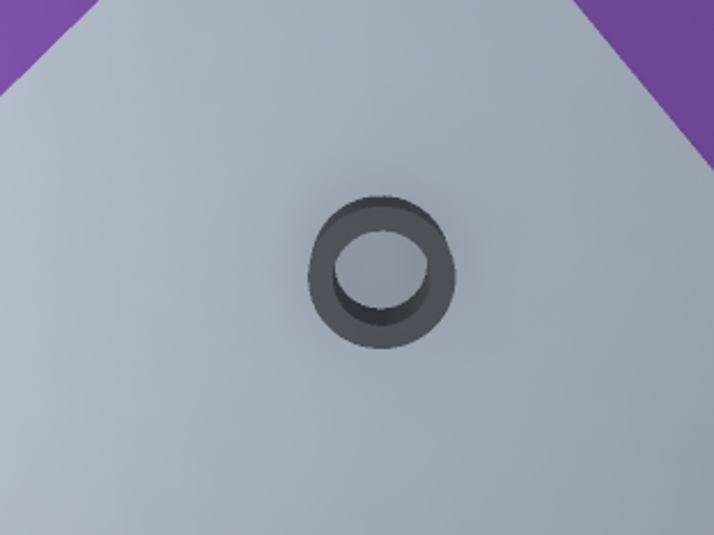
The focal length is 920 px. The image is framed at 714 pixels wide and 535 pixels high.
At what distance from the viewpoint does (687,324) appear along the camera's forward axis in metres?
0.325

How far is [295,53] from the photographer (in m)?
0.302

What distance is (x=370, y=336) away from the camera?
30.7cm

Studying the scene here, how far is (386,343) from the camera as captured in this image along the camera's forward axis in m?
0.307

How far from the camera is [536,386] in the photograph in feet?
1.087

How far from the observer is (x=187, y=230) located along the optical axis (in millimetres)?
317
